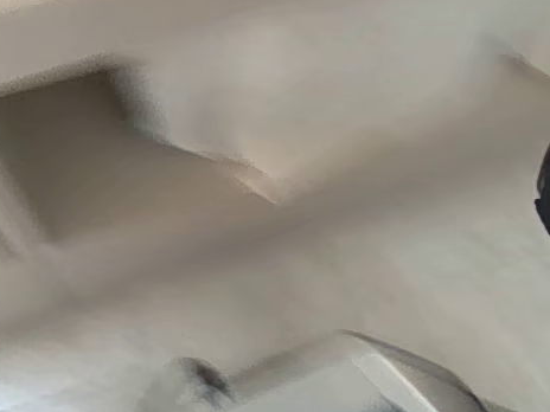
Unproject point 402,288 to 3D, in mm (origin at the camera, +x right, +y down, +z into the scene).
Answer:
(172, 112, 1104)

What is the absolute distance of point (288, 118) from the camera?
2.639 feet

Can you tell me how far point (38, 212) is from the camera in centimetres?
80.5

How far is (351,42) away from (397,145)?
188 millimetres

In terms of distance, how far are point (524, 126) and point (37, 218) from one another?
2.026 ft

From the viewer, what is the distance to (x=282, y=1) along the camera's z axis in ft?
1.41

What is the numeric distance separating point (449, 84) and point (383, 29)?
162 millimetres

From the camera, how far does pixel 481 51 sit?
2.893ft

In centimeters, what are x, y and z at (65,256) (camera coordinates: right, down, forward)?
(-22.9, 5.3, 82.3)

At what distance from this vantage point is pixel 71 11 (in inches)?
14.00

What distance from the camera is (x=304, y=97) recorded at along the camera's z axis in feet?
2.60

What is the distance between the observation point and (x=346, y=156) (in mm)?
871

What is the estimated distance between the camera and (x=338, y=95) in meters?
0.81

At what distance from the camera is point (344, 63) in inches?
30.38

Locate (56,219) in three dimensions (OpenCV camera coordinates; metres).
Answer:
(-0.235, 0.013, 0.808)
